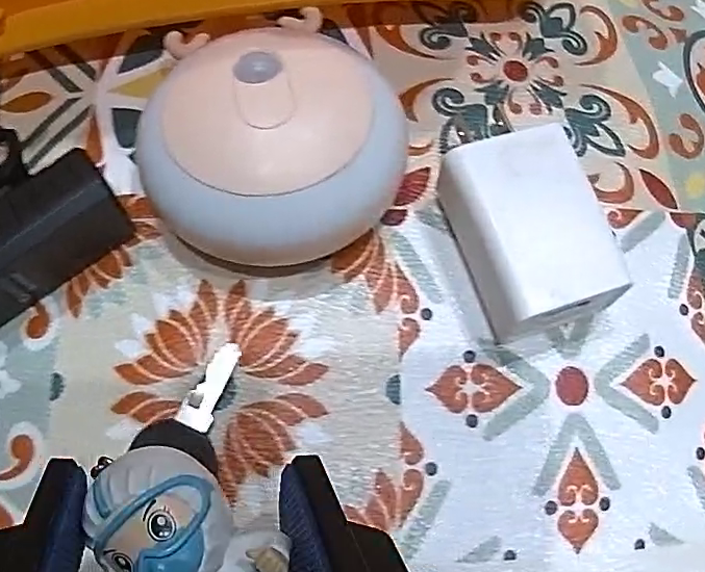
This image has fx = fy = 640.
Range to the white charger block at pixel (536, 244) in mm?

150

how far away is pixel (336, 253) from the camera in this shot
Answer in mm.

172

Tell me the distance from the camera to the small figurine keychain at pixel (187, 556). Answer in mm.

100

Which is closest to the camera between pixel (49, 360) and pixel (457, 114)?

pixel (49, 360)

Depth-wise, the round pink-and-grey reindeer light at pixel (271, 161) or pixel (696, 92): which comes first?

round pink-and-grey reindeer light at pixel (271, 161)

